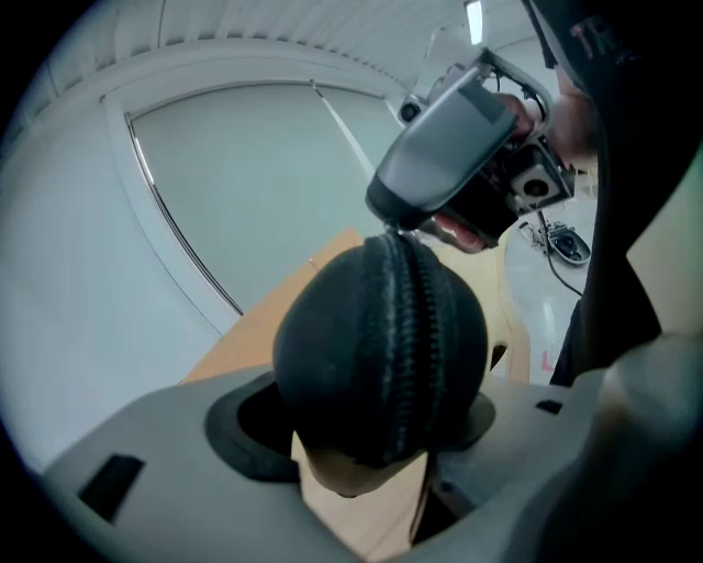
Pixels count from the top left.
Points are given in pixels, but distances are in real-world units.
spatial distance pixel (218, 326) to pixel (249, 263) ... 14.0 inches
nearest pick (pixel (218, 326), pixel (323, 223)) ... pixel (218, 326)
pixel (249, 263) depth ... 30.7 inches
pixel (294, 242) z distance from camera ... 38.1 inches
